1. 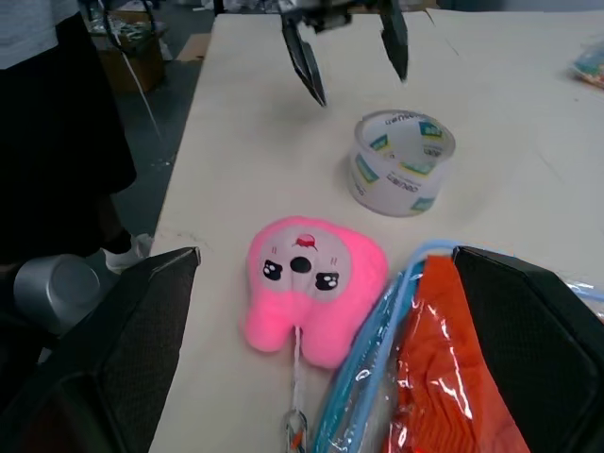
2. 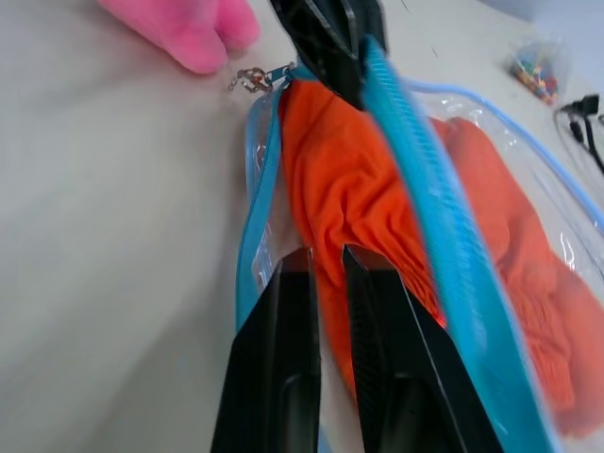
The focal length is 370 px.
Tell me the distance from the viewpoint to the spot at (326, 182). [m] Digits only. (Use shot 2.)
0.169

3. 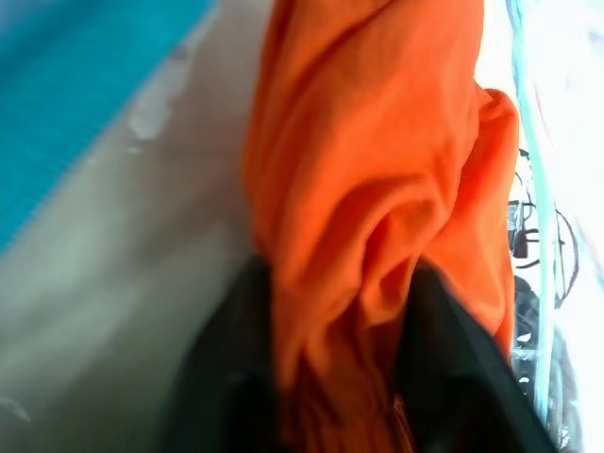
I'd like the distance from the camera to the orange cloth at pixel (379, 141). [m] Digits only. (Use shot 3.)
0.071

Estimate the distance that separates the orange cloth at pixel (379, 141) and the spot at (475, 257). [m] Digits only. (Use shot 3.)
0.052

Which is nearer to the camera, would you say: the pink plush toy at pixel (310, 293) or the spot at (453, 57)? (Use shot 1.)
pink plush toy at pixel (310, 293)

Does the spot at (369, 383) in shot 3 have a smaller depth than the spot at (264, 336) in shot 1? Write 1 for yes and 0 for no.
1

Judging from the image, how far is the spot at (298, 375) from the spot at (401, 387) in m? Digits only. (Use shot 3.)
0.020

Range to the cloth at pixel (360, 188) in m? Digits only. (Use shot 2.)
0.169

